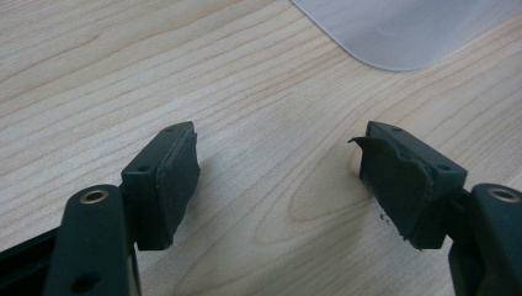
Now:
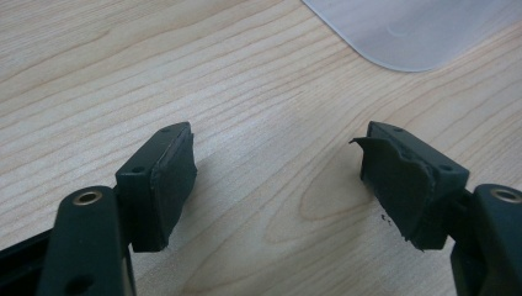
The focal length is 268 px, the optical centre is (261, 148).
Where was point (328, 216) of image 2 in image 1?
[318, 217]
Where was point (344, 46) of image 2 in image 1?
[333, 46]
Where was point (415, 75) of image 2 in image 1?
[405, 74]
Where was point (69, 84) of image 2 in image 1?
[59, 89]
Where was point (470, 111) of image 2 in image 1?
[460, 109]
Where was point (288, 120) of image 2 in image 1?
[278, 121]
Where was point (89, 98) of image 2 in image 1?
[78, 102]
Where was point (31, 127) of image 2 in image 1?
[20, 133]
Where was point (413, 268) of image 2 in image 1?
[403, 267]
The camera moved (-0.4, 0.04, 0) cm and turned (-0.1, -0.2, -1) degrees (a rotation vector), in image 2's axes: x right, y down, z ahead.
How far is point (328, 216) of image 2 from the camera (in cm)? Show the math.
Same point in image 1: (318, 217)
Lens distortion: small
Without the rotation = (318, 217) rotated by (0.1, 0.2, 1) degrees = (318, 218)
Parallax in x = 318 - 328 = -10 px
Pixels from centre = 318 - 261 = 57 px
Depth = (focal length · move right - pixels from centre · move ahead) / parallax = (268 · (-0.4) - 57 · 0) / (-10) = (-107.2 - 0) / (-10) = -107.2 / (-10) = 10.7 cm
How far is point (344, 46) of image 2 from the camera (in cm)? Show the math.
Same point in image 1: (333, 46)
Lens distortion: small
Without the rotation = (333, 46) rotated by (0.1, 0.2, 1) degrees = (336, 47)
Parallax in x = 336 - 344 = -8 px, too small to triangulate
Depth by eye ≈ 13.9 cm
